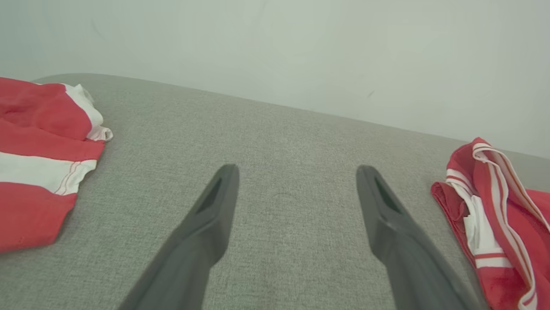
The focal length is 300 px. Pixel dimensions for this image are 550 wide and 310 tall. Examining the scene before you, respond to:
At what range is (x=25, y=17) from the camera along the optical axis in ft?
1.909

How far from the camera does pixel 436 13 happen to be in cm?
57.2

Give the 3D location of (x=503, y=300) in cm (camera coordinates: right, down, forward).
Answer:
(17.3, 11.0, 20.3)

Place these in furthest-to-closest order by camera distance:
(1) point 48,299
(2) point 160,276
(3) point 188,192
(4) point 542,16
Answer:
(4) point 542,16 → (3) point 188,192 → (1) point 48,299 → (2) point 160,276

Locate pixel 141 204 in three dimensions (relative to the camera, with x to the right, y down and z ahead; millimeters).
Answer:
(-104, 39, 232)

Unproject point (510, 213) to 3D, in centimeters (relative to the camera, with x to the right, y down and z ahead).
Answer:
(21.4, 5.3, 24.8)

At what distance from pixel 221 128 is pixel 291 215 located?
0.501 feet

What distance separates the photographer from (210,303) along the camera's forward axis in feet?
0.589

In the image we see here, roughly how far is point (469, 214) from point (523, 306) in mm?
95

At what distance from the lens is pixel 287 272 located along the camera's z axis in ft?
0.672

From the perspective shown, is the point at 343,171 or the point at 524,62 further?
the point at 524,62

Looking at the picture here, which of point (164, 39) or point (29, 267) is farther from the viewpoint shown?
point (164, 39)

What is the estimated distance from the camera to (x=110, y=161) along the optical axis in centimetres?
26.8

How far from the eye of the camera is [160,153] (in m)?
0.290

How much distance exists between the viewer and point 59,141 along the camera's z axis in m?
0.260

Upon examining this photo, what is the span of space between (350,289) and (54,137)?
278 mm

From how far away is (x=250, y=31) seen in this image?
594 mm

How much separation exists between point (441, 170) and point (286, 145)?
0.671ft

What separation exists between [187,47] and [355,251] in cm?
54.0

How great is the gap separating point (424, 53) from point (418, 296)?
66.8 centimetres

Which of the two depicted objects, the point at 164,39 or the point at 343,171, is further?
the point at 164,39

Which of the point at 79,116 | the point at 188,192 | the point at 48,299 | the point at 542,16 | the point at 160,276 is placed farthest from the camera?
the point at 542,16

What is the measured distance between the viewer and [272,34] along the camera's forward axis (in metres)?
0.597
